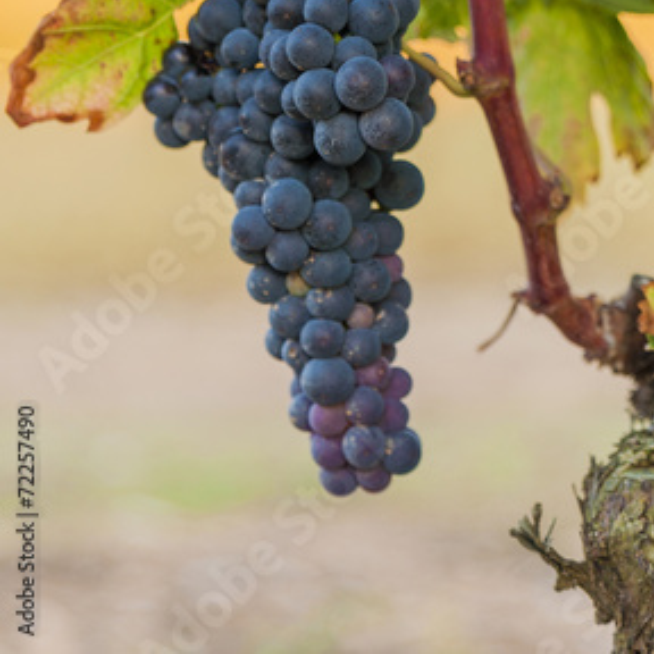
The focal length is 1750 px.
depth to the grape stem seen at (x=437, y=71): 51.1 centimeters
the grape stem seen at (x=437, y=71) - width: 0.4 centimeters
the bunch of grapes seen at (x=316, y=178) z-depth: 50.1 centimeters
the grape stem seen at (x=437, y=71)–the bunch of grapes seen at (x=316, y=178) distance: 4.7 centimeters
